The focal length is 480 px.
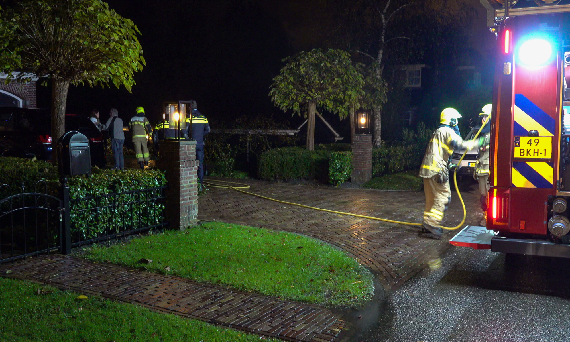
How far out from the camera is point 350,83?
14.3m

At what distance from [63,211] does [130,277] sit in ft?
4.79

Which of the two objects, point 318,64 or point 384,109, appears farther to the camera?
point 384,109

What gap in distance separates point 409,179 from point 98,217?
9.65 m

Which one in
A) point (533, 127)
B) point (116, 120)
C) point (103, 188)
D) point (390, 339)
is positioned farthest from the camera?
point (116, 120)

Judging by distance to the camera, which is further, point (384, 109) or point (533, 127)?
point (384, 109)

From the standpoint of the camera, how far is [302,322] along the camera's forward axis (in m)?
4.38

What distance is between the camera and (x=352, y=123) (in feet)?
56.9

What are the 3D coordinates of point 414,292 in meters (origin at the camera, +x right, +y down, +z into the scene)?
(1.43, 1.34, 5.28)

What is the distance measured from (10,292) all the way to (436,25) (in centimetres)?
1999

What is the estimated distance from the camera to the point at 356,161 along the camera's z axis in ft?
44.2

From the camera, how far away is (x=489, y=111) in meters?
8.31

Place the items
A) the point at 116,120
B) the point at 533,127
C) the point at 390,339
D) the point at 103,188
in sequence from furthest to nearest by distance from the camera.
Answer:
the point at 116,120
the point at 103,188
the point at 533,127
the point at 390,339

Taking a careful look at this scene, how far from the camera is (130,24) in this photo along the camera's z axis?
26.1 feet

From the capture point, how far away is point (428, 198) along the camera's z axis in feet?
26.1

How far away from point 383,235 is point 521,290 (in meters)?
2.71

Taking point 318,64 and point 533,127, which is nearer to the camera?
point 533,127

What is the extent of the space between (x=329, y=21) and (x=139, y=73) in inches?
644

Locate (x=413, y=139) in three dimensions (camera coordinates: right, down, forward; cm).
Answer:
(577, -142, 2139)

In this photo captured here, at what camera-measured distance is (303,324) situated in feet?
14.2

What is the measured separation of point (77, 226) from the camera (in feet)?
21.1

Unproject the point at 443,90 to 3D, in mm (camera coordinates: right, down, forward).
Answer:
(10077, -5152, 30484)

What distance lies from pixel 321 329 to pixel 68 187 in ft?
12.7
